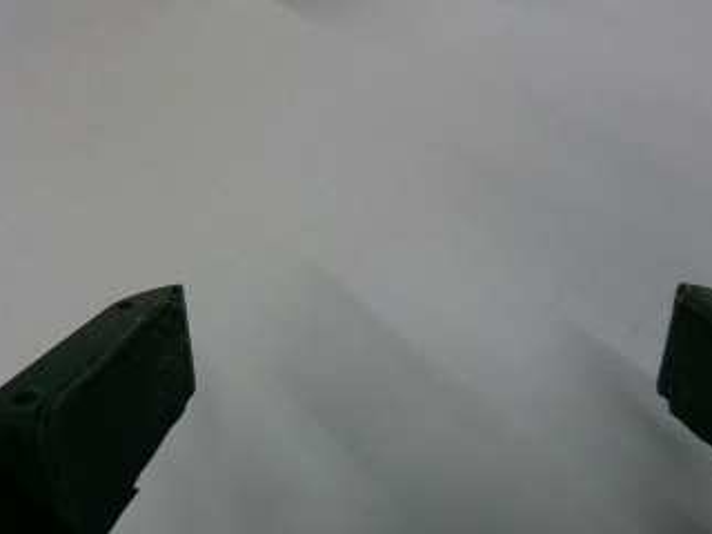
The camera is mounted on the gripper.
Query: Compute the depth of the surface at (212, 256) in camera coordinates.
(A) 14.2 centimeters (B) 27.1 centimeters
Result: (A)
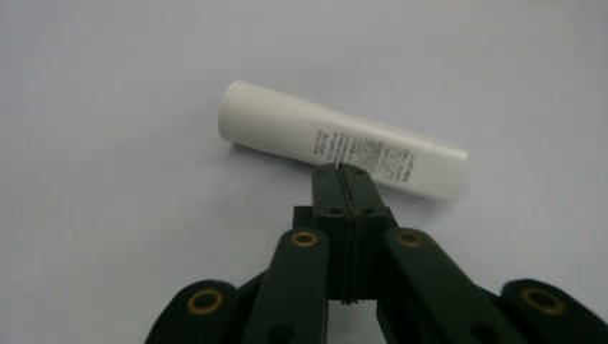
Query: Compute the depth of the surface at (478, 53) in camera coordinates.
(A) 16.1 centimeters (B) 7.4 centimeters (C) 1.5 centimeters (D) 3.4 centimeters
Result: (A)
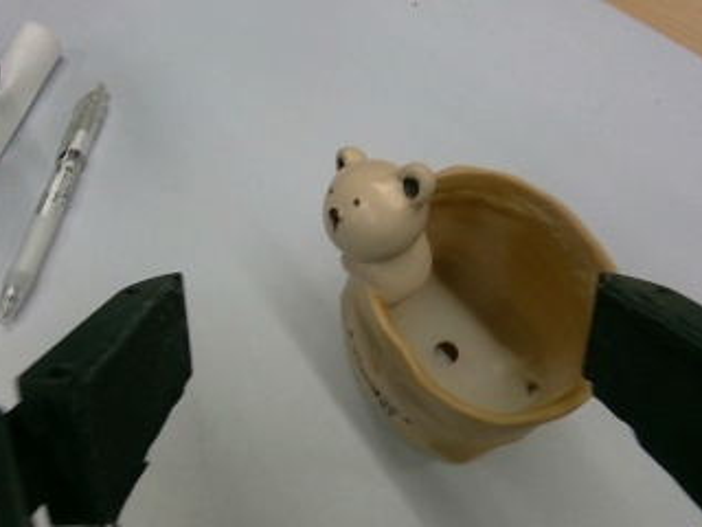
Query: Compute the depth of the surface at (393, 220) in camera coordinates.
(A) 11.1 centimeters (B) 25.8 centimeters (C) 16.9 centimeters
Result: (A)
